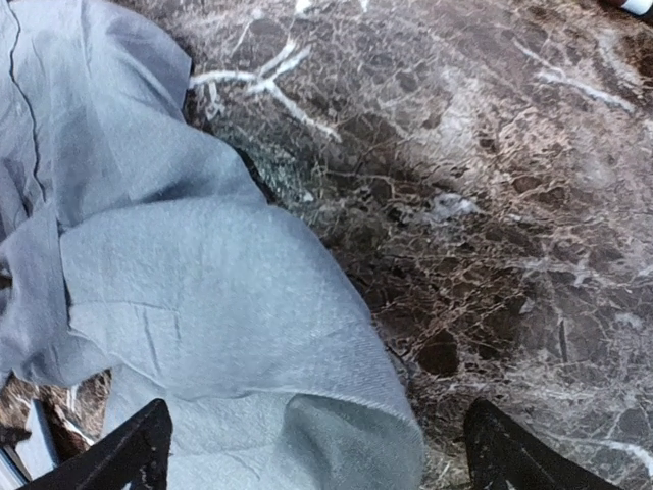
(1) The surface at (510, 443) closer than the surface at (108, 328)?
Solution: Yes.
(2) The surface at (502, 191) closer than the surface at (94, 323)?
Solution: Yes.
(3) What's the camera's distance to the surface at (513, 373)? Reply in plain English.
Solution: 0.110 metres, roughly.
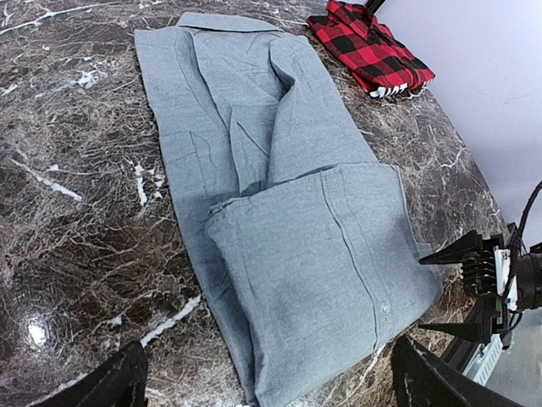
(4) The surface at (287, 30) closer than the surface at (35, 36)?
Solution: No.
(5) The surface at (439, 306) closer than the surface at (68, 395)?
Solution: No.
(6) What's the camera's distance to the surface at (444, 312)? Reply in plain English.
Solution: 0.317 metres, roughly.
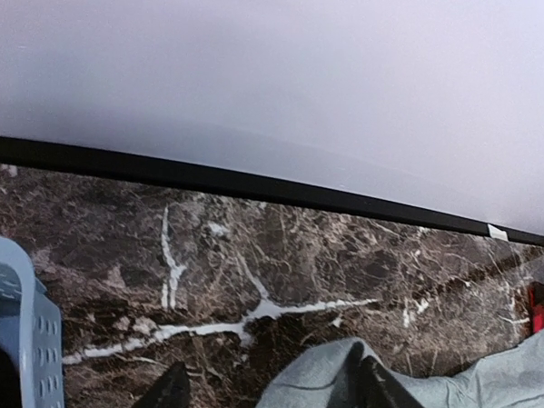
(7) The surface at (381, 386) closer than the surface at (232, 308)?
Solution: Yes.
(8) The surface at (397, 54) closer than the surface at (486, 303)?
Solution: Yes.
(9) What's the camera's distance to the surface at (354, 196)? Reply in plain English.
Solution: 0.316 metres, roughly.
